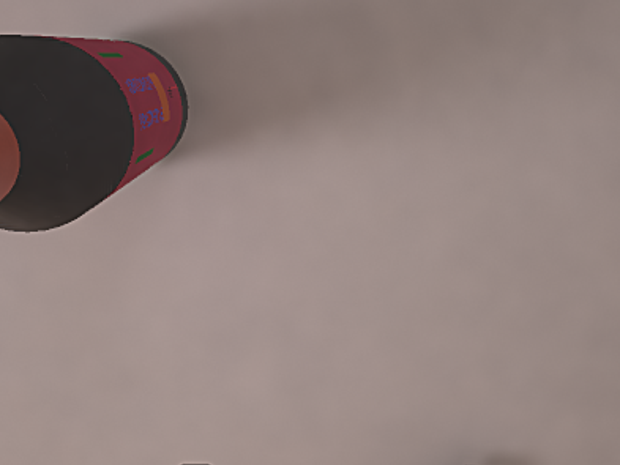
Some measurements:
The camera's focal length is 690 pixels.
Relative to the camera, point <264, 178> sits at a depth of 32.9 centimetres.
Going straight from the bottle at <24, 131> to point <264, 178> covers 15.5 centimetres.
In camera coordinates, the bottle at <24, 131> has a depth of 18.3 centimetres.
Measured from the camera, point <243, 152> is 32.6 centimetres away.
